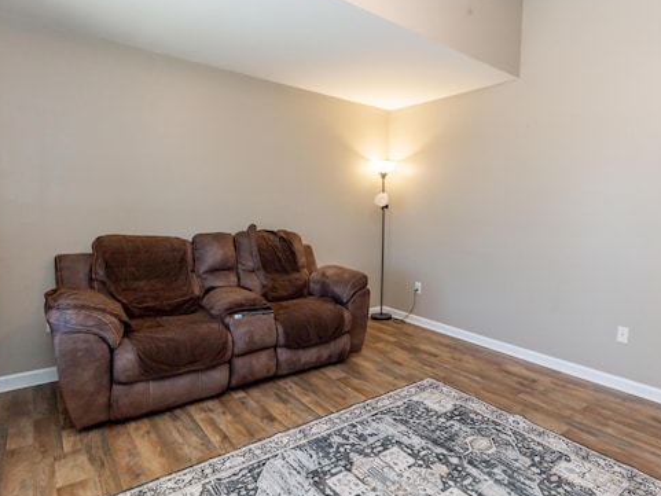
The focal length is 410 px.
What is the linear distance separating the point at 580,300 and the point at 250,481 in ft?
8.26

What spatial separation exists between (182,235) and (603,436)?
311cm

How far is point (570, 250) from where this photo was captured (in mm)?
2966

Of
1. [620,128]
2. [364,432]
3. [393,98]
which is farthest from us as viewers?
[393,98]

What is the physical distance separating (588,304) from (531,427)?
1170 millimetres

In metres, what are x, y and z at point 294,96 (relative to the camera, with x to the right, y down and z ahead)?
(-0.32, -1.40, 3.81)

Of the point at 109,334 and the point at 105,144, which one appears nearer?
the point at 109,334

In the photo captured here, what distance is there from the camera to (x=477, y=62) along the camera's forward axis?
2901 mm

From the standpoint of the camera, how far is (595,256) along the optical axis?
9.27 ft

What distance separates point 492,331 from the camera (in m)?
3.53

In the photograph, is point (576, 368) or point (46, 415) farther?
point (576, 368)

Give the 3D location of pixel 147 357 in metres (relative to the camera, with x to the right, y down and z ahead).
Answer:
(-0.98, 0.59, 2.35)

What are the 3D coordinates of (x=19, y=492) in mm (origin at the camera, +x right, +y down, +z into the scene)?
(-1255, 993, 1821)

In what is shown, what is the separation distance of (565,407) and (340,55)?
279cm

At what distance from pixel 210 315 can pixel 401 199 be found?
7.77 ft

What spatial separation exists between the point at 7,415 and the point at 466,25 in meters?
3.69

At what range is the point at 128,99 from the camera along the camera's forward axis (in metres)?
3.05

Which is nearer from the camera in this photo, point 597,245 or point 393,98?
point 597,245

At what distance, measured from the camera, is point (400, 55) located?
9.41ft

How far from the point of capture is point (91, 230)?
2998 millimetres

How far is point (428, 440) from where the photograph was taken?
6.98ft

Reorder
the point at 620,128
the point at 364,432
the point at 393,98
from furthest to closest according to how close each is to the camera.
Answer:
the point at 393,98
the point at 620,128
the point at 364,432

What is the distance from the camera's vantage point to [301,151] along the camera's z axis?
3911 millimetres
